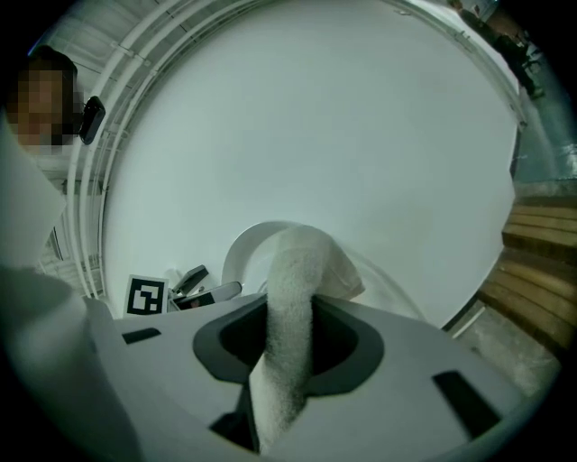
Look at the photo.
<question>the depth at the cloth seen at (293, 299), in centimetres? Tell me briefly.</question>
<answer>Measured from the camera, the cloth seen at (293, 299) is 8.0 cm away.</answer>
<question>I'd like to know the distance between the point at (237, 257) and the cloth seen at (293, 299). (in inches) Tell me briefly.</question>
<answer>The distance of the point at (237, 257) from the cloth seen at (293, 299) is about 11.3 in.</answer>
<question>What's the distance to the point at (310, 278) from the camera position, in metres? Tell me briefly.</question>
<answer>The point at (310, 278) is at a depth of 0.091 m.</answer>
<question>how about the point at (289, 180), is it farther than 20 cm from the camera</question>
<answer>Yes</answer>
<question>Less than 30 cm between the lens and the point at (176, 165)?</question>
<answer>No</answer>
